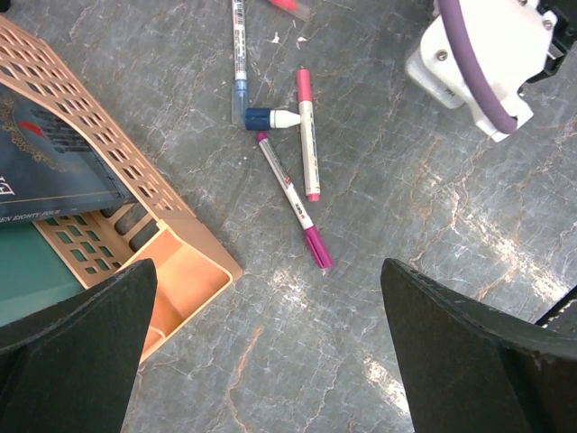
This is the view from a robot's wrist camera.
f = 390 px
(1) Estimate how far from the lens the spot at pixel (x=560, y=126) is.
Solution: 13.7 inches.
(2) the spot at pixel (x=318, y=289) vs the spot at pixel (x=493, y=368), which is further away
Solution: The spot at pixel (x=318, y=289) is more distant.
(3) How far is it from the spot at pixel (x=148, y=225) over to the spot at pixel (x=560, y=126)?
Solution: Somewhere around 15.4 inches.
